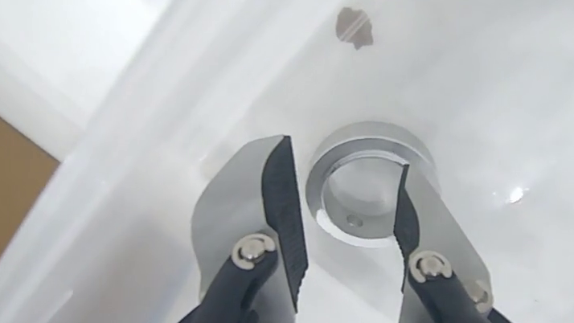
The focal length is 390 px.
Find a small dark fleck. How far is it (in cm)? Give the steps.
Location: (353, 26)
Edges: (351, 8), (355, 48)
Apparent size = sqrt((355 - 351)^2 + (48 - 8)^2) = 40 px
Real size: about 1.2 cm
Depth = focal length * real size / apparent size = 390 * 1.2 / 40 = 11.7 cm
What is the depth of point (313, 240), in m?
0.161
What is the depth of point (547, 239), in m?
0.154
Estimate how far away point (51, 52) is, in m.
0.133
